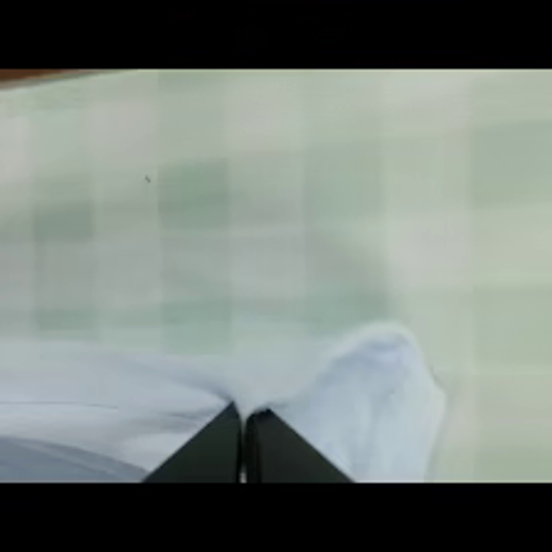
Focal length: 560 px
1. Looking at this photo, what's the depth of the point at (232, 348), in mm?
306 mm
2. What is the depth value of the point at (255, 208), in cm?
30.3 cm
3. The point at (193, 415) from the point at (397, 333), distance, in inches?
4.7 in
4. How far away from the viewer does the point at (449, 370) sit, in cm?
27.5 cm
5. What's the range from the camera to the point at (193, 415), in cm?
31.4 cm
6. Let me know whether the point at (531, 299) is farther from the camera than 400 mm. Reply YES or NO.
NO
